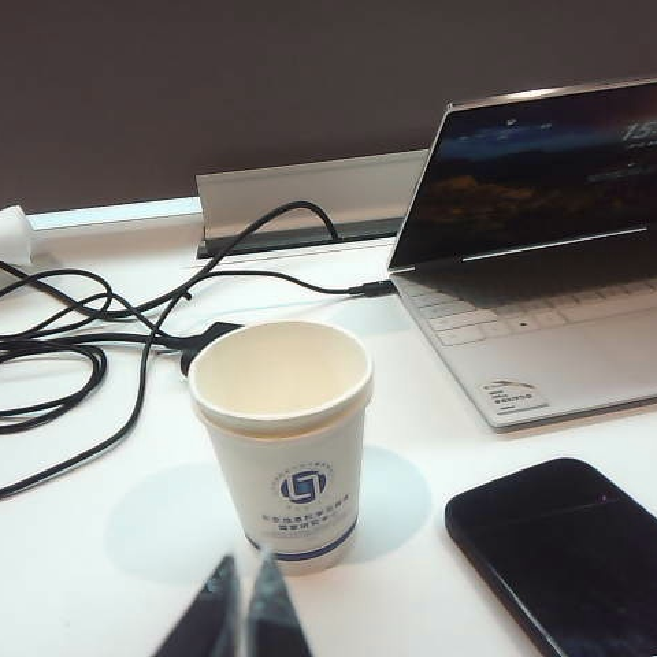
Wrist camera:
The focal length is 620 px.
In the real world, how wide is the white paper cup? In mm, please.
About 63 mm
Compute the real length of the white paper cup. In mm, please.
About 98 mm
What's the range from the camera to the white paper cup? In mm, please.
About 222 mm
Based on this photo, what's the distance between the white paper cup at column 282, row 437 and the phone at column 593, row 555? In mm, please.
About 141 mm
